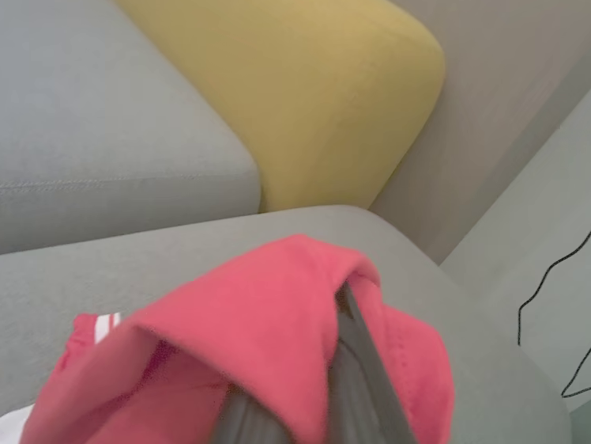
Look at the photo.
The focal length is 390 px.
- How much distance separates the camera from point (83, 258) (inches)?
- 15.8in
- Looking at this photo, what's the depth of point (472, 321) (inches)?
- 23.7in
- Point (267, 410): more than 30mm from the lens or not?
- yes
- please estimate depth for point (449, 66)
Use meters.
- 0.855m
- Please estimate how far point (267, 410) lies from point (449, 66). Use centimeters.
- 94.6cm
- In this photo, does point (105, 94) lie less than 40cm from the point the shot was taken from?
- no
